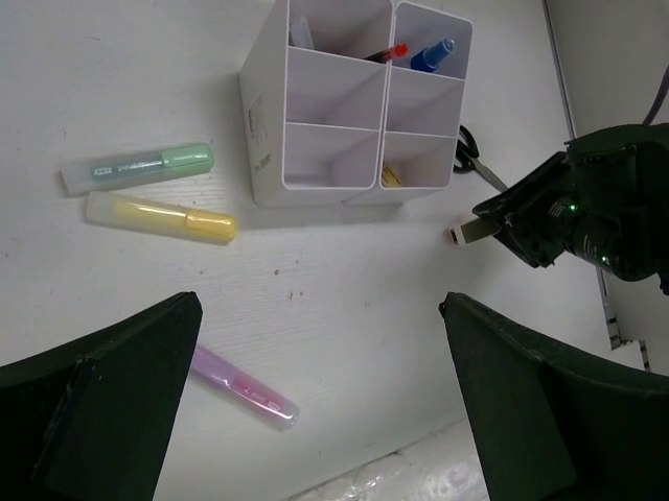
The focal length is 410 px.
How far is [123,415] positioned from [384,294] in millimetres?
372

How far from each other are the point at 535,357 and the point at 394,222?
39.4 centimetres

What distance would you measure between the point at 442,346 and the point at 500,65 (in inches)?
17.32

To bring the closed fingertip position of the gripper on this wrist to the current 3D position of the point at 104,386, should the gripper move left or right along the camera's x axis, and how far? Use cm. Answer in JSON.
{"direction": "left", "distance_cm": 4.6}

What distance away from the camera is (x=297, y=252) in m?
0.408

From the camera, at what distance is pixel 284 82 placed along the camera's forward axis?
0.307m

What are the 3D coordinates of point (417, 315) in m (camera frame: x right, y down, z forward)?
(0.093, 0.069, 0.474)

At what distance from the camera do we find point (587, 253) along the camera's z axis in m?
0.359

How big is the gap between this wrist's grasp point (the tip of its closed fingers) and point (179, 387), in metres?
0.055

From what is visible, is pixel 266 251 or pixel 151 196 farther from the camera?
pixel 266 251

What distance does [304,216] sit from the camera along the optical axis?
41.7 cm

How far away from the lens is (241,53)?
0.405 m

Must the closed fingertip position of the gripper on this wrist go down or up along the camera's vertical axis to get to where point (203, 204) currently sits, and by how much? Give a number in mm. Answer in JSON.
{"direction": "up", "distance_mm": 63}

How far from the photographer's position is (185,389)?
33.9 cm

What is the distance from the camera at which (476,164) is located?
21.77 inches

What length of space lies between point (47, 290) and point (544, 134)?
693 millimetres

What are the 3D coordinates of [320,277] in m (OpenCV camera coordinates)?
(-0.017, 0.021, 0.417)

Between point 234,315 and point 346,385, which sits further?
point 346,385

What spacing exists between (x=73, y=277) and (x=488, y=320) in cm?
31.4

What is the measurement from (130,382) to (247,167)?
1.040ft

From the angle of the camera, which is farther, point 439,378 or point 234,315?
point 439,378

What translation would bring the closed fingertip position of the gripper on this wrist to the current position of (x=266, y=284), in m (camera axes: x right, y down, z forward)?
(-0.062, 0.010, 0.237)

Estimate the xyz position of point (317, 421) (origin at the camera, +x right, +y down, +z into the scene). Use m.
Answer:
(-0.020, 0.160, 0.394)

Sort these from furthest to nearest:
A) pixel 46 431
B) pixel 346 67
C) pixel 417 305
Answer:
pixel 417 305 → pixel 346 67 → pixel 46 431

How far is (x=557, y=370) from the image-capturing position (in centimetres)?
7.7

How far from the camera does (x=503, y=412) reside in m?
0.100

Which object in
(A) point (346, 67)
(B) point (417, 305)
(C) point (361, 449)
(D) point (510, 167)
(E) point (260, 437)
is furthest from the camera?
(D) point (510, 167)
